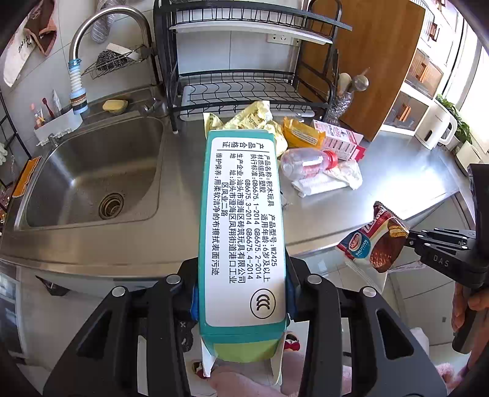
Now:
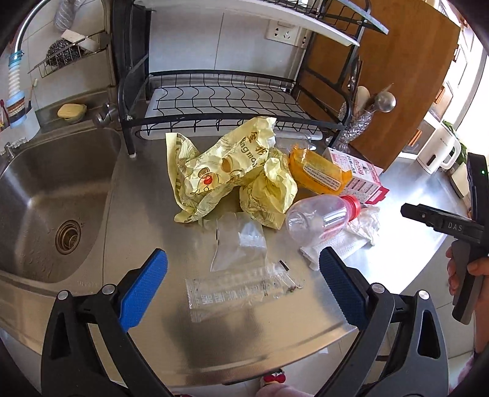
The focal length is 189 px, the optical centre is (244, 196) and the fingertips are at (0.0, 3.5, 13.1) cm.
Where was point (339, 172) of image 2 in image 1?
[317, 133]
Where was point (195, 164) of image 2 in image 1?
[222, 128]
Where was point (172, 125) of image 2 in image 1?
[204, 110]
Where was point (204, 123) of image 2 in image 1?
[225, 108]
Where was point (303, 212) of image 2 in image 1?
[290, 157]
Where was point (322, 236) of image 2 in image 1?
[304, 172]
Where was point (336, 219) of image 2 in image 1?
[313, 162]
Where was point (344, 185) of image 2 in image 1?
[321, 141]
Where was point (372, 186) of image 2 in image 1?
[349, 145]
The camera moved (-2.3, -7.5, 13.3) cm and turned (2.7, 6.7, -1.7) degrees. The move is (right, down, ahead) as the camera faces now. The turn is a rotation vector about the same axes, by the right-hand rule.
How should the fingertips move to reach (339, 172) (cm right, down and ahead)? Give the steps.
Match in image 1: (317, 133)
Lens distortion: significant, but it mostly cancels in the depth
Without the rotation = (317, 133) rotated by (-2.7, -6.7, 1.7) degrees = (293, 147)
Shift in x = 293 - 339 = -46 px
Pixels from centre = 293 - 244 = 49 px
Depth = (focal length · move right - pixels from centre · move ahead) / shift = (189 · (-2.3) - 49 · 13.3) / (-46) = (-434.7 - 651.7) / (-46) = -1086.4 / (-46) = 23.6 cm
Right of the camera ≈ 13.0 cm
Down from the camera ≈ -3.3 cm
From the fingertips = (right, down, depth) - fingertips = (13.0, -3.3, 23.6) - (0.0, 3.5, 13.1) = (13.0, -6.8, 10.5) cm
Between the fingers? no
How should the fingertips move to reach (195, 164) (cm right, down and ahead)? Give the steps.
Match in image 1: (222, 128)
Lens distortion: too large to triangulate
Depth by eye ≈ 19.2 cm
Right of the camera ≈ -5.2 cm
Down from the camera ≈ -3.4 cm
From the fingertips = (right, down, depth) - fingertips = (-5.2, -3.4, 19.2) - (0.0, 3.5, 13.1) = (-5.2, -6.9, 6.1) cm
Between the fingers? no
